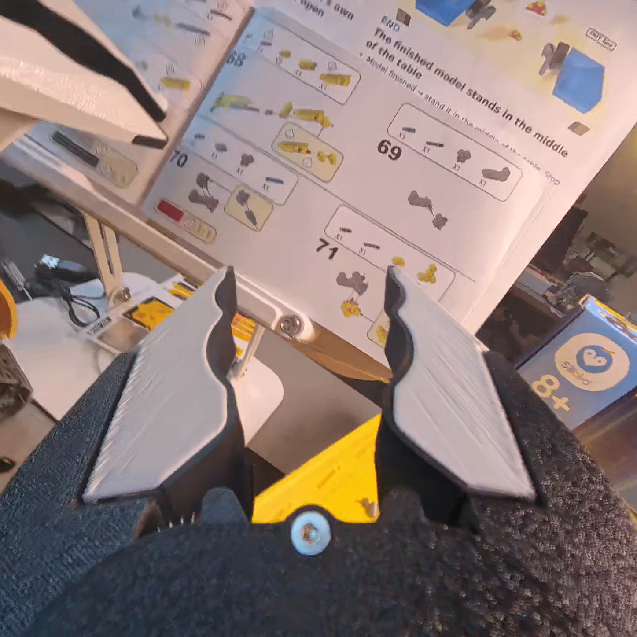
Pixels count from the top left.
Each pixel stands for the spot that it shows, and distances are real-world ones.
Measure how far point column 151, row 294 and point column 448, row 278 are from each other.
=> 30.8 cm
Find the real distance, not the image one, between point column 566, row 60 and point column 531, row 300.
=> 135.5 cm
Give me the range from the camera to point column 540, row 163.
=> 18.4 cm
